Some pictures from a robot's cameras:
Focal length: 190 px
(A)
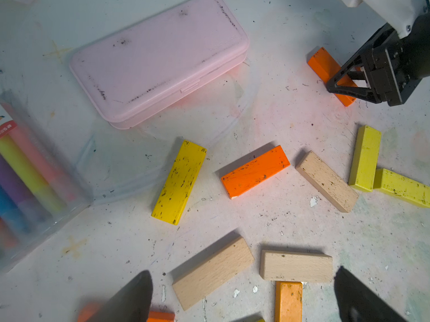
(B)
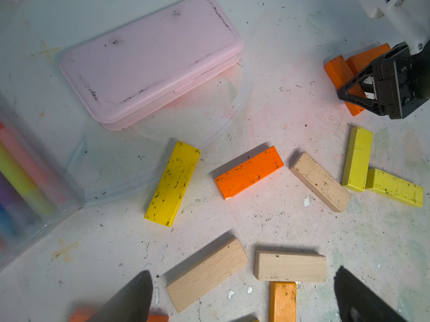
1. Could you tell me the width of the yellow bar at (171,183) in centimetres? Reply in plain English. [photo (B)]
Probably around 3.0 centimetres.
